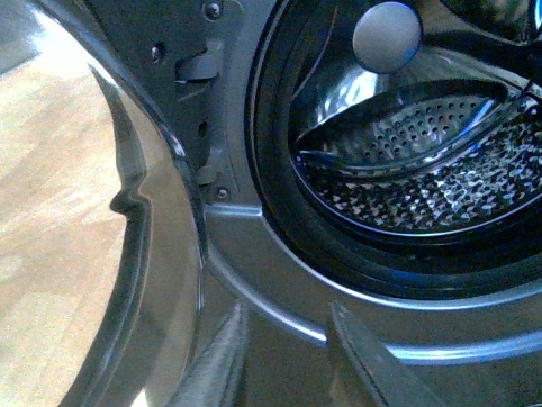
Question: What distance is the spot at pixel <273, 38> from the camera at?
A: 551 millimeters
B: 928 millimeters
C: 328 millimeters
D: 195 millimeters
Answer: C

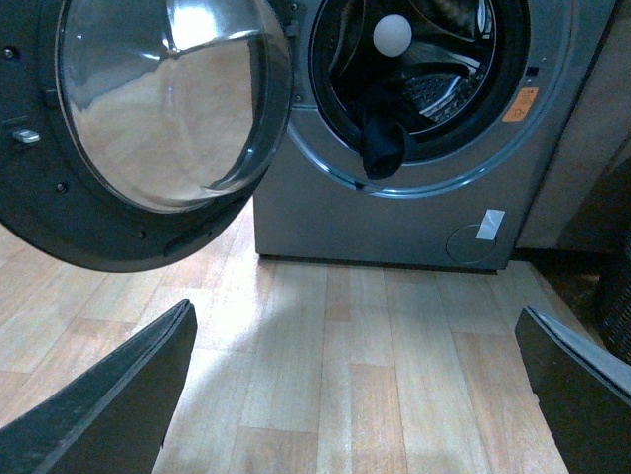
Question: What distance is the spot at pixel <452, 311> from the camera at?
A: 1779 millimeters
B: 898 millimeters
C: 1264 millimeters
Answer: B

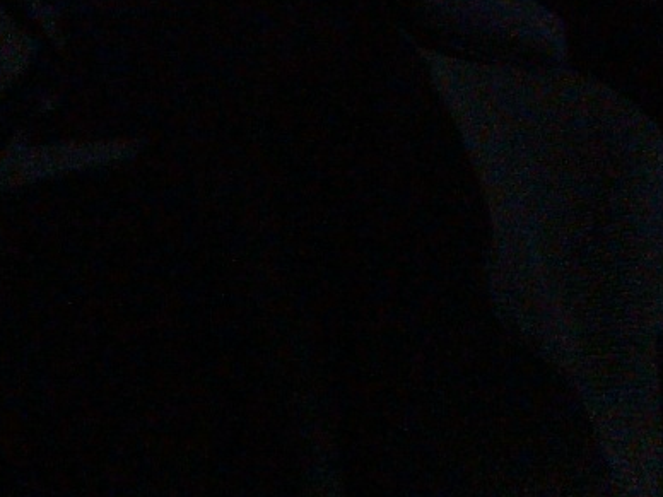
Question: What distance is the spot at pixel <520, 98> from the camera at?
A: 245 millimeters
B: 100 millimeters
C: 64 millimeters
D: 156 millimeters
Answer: B

